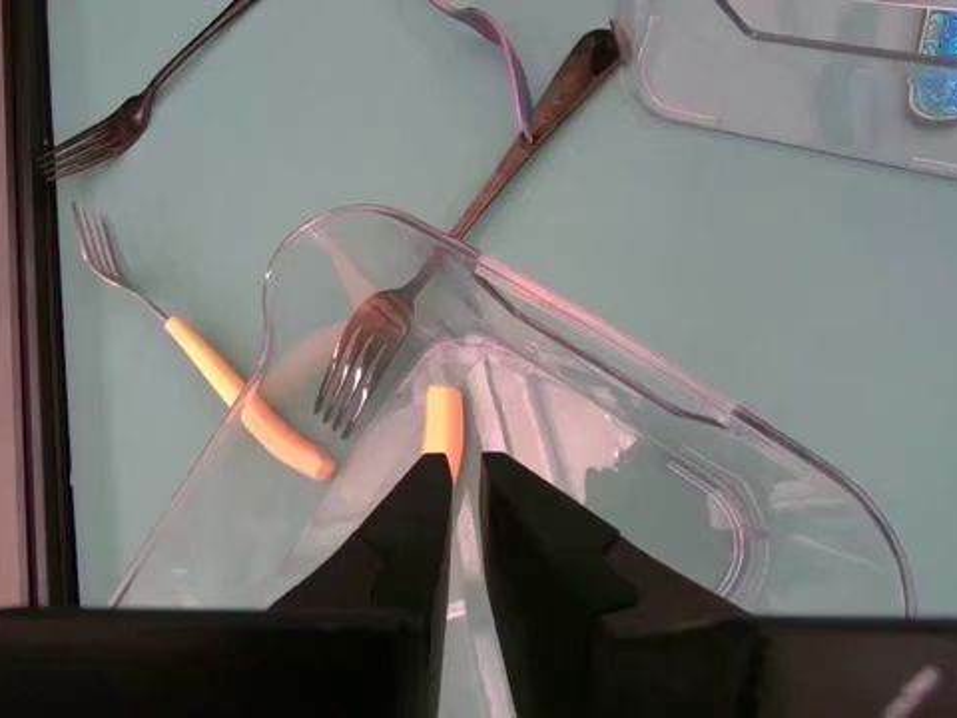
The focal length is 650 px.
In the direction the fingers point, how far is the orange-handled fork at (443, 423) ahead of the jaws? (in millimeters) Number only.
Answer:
131
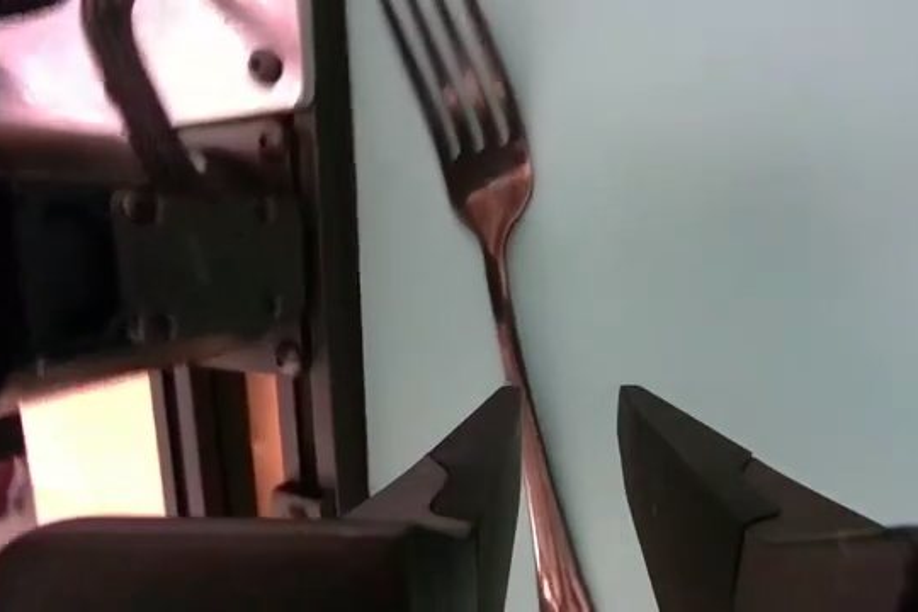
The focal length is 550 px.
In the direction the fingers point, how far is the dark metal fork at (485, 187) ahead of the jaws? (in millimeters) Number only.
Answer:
50
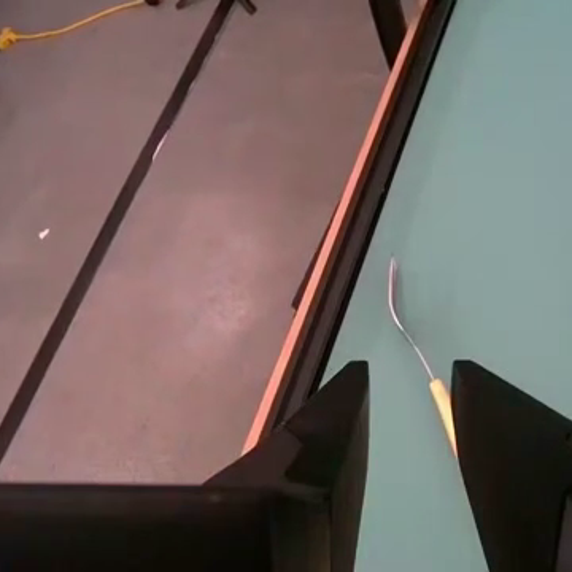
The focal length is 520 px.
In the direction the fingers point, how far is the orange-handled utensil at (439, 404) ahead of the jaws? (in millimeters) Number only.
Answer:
173
